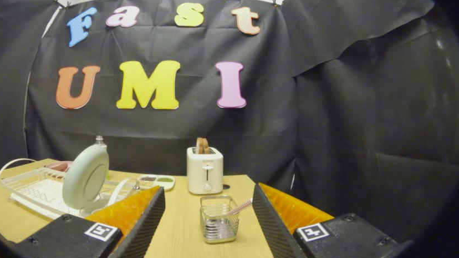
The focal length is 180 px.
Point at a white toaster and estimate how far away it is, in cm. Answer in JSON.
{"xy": [204, 170], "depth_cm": 57.1}
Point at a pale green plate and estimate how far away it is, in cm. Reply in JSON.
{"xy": [86, 177], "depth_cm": 29.3}
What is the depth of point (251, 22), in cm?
100.1
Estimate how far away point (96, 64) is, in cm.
84.9
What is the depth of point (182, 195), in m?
0.57
